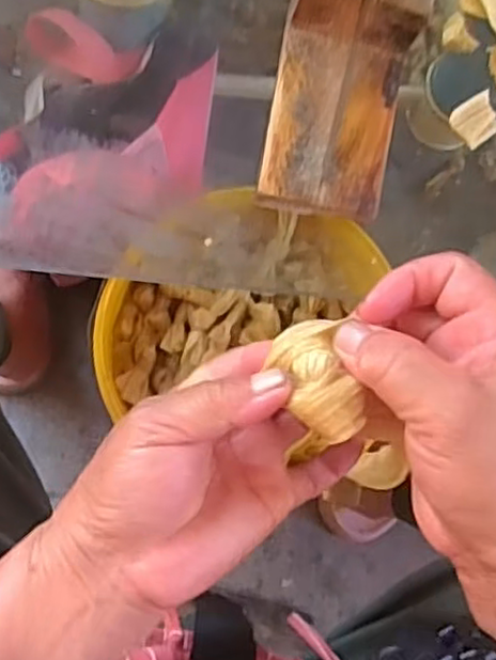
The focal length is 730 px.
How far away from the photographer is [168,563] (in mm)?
272

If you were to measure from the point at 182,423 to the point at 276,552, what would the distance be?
578 mm

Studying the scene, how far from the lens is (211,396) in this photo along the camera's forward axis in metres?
0.275

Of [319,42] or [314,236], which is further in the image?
[314,236]

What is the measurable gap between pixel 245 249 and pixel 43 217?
301 millimetres

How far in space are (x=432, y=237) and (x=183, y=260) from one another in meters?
0.359

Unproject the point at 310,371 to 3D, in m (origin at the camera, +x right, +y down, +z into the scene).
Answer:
(0.023, 0.015, 0.275)

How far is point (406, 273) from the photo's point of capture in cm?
28.0

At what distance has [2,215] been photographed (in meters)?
0.365

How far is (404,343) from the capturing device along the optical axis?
10.29 inches

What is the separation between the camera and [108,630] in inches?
10.76

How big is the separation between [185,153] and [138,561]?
0.436 m

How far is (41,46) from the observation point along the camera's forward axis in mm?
610

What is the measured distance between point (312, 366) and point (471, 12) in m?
0.243

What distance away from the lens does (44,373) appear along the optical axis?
2.625ft

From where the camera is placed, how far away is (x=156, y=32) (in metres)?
0.580

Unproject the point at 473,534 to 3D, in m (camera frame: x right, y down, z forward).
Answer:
(0.076, 0.070, 0.253)

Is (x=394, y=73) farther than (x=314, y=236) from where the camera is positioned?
No

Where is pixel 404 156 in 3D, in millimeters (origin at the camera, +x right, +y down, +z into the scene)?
(183, -204, 869)

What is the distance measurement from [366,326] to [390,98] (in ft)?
0.518
